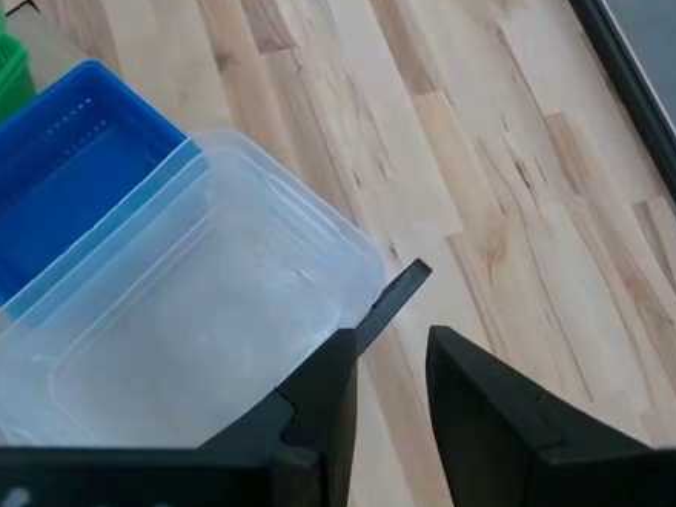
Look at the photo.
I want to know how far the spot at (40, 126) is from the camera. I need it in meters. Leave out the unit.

0.35

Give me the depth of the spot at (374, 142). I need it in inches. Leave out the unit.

19

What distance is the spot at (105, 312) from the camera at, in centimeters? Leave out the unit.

33

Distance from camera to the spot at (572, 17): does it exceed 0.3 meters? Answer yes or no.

Yes

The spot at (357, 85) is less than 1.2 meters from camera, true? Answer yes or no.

Yes

